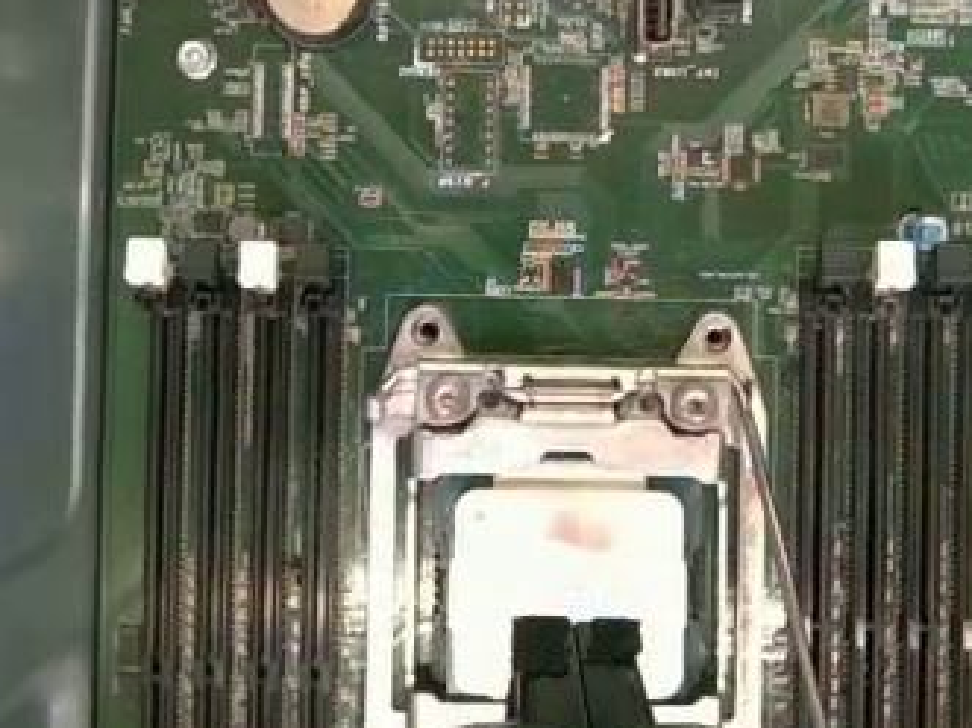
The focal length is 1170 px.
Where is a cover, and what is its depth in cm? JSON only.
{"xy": [562, 397], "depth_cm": 21.9}
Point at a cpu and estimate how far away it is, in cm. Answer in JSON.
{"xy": [562, 573], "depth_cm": 21.6}
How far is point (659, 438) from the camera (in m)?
0.22
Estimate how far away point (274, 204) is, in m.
0.23
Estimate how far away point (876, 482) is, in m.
0.22
